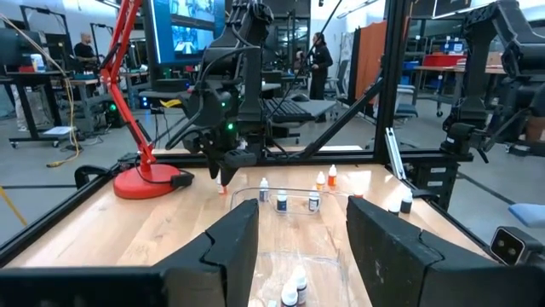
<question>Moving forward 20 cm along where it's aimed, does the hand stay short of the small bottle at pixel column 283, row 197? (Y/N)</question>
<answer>Y</answer>
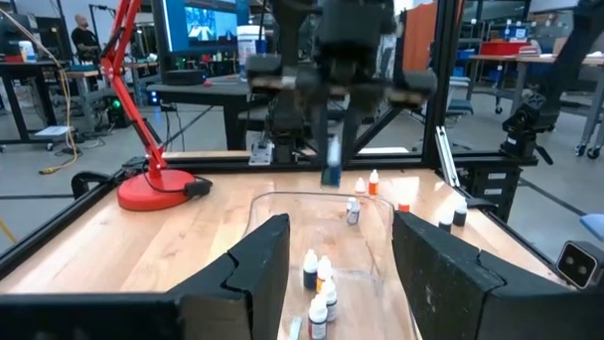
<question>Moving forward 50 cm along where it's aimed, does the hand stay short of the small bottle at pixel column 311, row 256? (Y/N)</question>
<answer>N</answer>
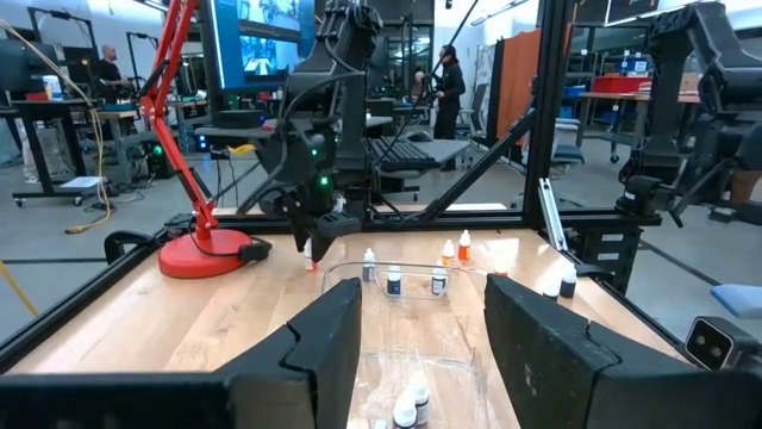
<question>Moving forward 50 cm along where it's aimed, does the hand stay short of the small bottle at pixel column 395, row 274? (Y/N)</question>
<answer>N</answer>
